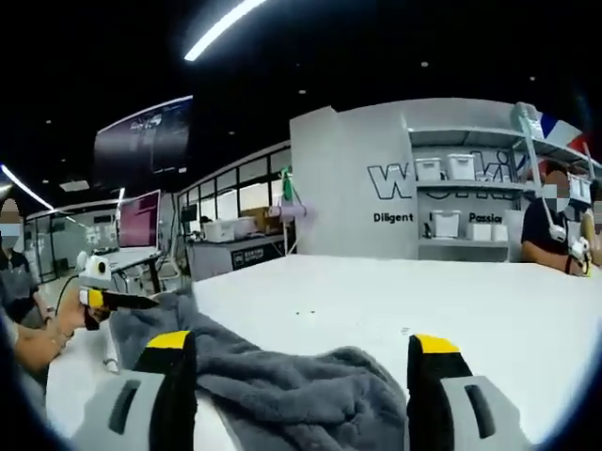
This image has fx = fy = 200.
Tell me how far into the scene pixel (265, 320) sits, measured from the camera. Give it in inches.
15.5 inches
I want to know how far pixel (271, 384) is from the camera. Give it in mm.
166 millimeters
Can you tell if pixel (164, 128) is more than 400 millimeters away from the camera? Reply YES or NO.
YES
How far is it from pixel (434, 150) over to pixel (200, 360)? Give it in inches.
105.5 inches
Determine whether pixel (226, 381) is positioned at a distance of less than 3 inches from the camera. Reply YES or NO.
NO
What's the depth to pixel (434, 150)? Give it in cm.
182.6 centimeters
